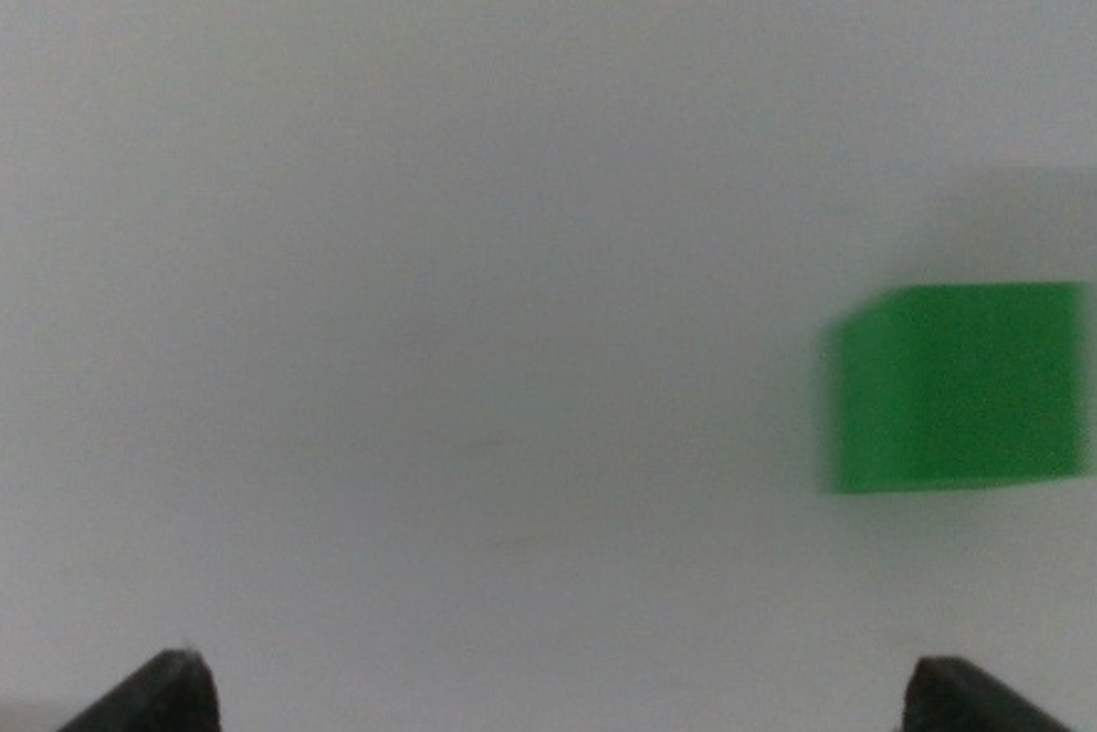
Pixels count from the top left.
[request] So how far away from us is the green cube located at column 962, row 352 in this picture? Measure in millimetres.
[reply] 274 millimetres
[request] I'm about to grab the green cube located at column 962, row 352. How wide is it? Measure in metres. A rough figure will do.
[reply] 0.06 metres
